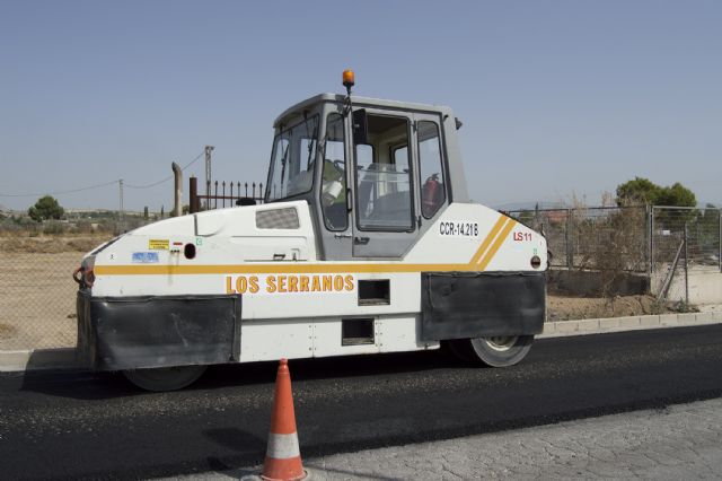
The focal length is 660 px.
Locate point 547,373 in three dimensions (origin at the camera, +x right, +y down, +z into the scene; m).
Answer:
(2.04, 1.45, 7.25)

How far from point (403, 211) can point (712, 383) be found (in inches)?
143

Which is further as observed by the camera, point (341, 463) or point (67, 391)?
point (67, 391)

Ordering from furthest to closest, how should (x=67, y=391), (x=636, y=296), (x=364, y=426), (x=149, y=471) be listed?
(x=636, y=296), (x=67, y=391), (x=364, y=426), (x=149, y=471)

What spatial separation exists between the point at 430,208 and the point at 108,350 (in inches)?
135

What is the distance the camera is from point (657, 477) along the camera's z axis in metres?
4.28

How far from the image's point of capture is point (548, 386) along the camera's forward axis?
6613 millimetres

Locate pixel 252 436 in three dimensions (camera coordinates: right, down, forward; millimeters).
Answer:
(-806, 1449, 4906)

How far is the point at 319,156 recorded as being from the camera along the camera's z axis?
664 cm

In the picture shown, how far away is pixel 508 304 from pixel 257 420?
10.5 feet

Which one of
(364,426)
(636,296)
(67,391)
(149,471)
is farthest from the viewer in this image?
(636,296)

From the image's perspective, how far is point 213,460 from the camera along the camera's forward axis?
4.43m

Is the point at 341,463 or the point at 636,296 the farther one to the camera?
the point at 636,296

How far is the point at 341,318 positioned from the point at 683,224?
467 inches

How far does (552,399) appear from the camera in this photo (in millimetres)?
6125

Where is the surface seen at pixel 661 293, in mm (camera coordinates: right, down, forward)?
(6488, 1132, 14305)

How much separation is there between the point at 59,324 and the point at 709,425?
30.0ft

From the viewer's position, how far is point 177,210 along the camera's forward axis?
6840mm

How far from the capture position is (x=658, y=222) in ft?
50.2

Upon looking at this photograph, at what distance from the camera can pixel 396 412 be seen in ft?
18.5

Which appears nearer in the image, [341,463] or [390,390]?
[341,463]

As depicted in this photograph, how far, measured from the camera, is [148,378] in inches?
240

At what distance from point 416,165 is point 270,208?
1.69 meters
